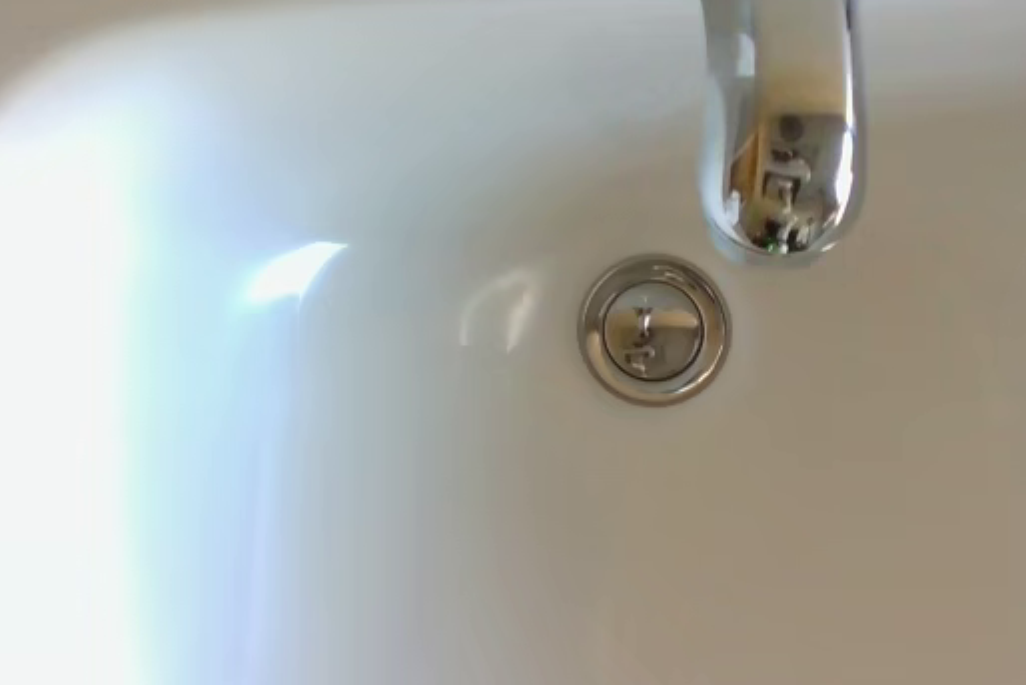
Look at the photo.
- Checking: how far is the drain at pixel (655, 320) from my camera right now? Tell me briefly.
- Roughly 43.6 cm.
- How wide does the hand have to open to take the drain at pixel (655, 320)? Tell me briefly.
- roughly 5.5 cm
